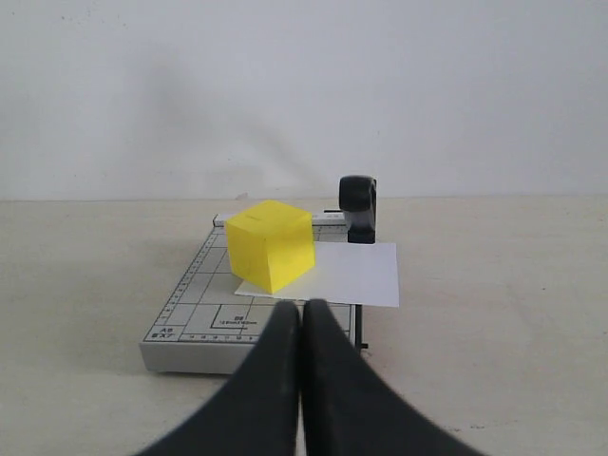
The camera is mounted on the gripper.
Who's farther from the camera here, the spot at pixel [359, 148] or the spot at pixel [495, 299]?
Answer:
The spot at pixel [359, 148]
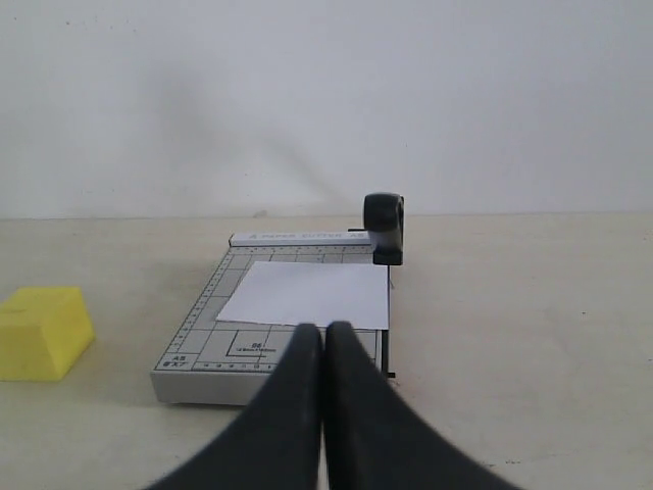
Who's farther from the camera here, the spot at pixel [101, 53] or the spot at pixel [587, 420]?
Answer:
The spot at pixel [101, 53]
